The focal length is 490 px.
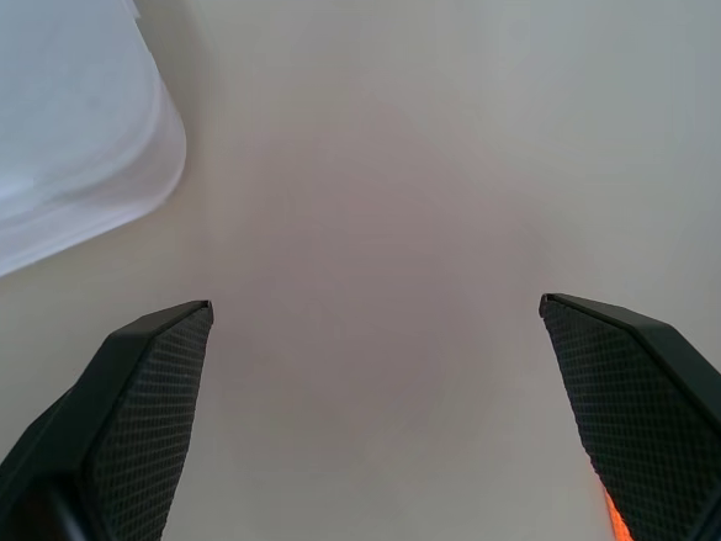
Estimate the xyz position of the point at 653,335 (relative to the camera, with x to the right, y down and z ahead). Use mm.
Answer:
(43, 10, 72)

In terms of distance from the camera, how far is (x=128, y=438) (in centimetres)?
6.2

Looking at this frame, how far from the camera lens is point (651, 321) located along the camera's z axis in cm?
7.6

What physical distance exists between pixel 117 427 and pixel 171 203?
72 mm

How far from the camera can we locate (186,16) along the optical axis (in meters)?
0.128

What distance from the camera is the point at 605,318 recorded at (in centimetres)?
8.0

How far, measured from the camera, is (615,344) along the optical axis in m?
0.077

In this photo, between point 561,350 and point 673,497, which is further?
point 561,350

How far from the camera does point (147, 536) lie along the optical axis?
6.6 centimetres

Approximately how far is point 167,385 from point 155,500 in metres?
0.017

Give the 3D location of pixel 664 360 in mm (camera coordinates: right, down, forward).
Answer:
(42, 12, 68)

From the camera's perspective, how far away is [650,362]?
0.069 m

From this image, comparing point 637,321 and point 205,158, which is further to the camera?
point 205,158

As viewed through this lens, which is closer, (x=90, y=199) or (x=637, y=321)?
(x=637, y=321)

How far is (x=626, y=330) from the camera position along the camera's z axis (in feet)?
0.243

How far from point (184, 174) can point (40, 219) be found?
3.4 centimetres

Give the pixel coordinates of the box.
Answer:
(41, 122)
